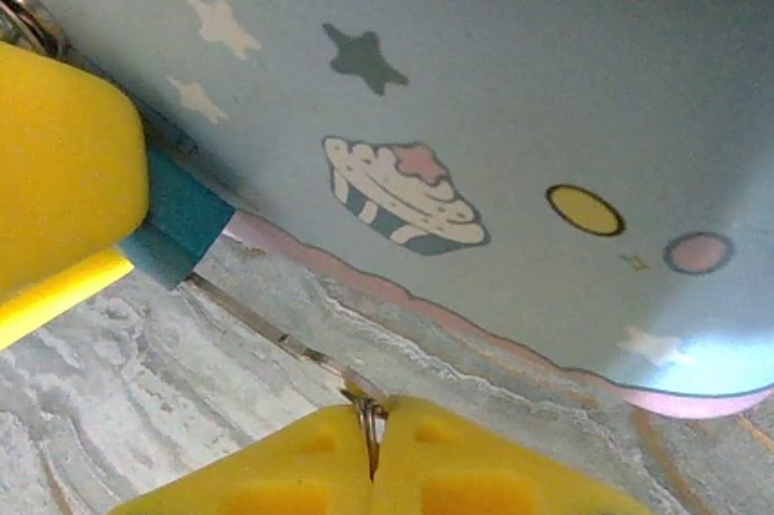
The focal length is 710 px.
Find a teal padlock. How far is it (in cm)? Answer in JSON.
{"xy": [182, 220], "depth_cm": 7.9}
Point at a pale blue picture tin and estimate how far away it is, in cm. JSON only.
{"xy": [544, 82], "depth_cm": 5.0}
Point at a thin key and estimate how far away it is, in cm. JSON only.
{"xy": [367, 416], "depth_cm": 8.7}
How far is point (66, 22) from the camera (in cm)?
7.3
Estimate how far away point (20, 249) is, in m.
0.06
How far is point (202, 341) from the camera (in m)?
0.16
